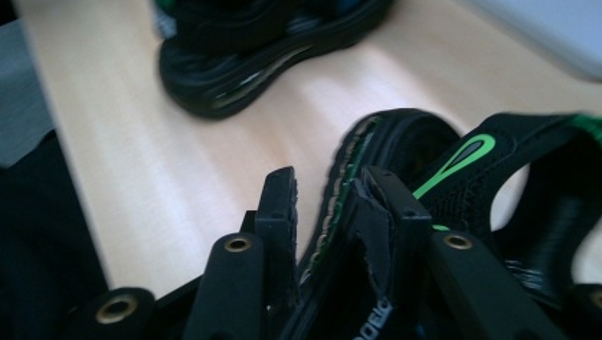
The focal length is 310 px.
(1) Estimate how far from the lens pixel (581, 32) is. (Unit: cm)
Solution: 20.1 cm
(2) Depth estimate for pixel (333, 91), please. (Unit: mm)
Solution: 216 mm
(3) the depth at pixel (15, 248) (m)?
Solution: 0.242 m
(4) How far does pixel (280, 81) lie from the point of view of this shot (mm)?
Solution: 225 mm
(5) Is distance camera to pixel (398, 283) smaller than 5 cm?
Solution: no
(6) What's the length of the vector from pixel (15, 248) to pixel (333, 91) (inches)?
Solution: 10.7 in
